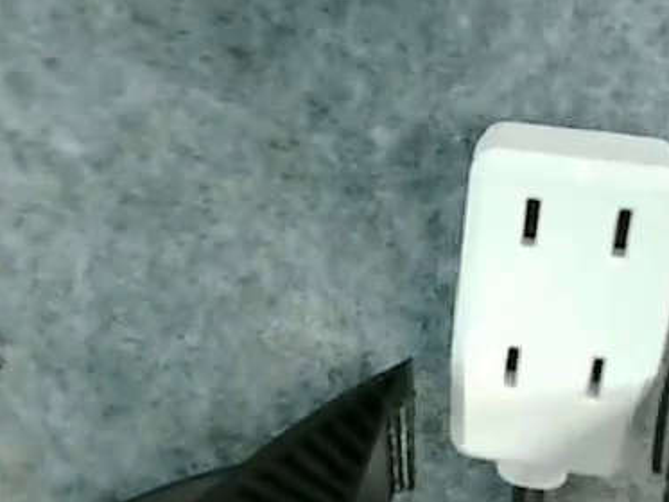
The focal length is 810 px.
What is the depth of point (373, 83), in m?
0.124
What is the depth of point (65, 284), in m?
0.142
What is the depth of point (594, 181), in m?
0.104
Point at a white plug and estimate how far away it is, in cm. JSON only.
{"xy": [578, 217], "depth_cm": 10.6}
